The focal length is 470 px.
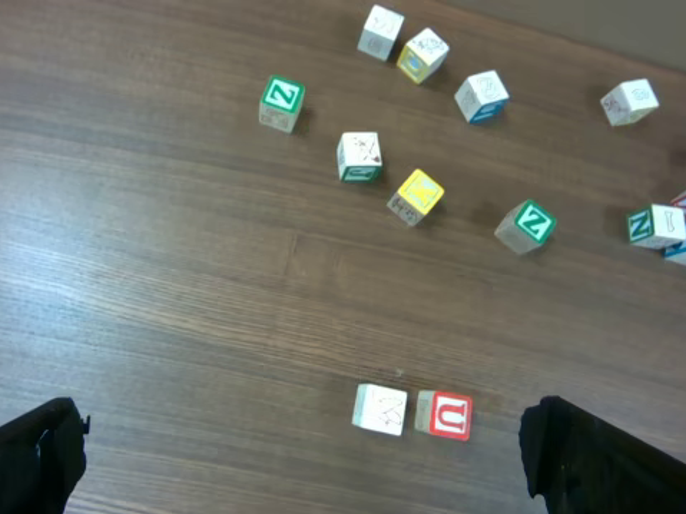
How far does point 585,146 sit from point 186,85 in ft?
1.245

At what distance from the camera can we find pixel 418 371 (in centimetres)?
37.0

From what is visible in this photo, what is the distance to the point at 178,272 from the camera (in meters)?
0.354

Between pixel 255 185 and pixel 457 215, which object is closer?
pixel 255 185

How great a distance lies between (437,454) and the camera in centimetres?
35.5

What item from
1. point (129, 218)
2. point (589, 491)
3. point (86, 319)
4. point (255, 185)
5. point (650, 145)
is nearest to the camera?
point (589, 491)

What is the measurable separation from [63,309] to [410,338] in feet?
0.874

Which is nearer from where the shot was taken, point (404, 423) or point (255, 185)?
point (404, 423)

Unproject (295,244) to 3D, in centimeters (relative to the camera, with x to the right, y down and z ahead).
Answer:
(-3.9, -1.0, 38.0)

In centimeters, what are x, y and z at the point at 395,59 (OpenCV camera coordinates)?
(5.0, -19.0, 45.2)

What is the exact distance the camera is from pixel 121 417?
31.8cm

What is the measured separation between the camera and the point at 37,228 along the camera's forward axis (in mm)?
342

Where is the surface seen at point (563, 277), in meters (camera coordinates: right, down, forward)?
(0.192, 0.018, 0.419)

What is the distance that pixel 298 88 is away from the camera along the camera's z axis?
0.386 metres

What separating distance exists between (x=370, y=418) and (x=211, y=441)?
11.5 centimetres

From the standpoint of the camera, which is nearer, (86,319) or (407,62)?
(86,319)

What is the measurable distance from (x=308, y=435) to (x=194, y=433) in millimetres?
83

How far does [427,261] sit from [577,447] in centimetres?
31.6

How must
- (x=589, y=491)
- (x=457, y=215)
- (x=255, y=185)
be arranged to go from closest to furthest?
(x=589, y=491)
(x=255, y=185)
(x=457, y=215)

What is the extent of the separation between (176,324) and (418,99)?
0.298 metres

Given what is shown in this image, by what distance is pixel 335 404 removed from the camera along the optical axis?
0.350 m

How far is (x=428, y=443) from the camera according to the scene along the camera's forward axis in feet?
1.169

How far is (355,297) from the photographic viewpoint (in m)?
0.377
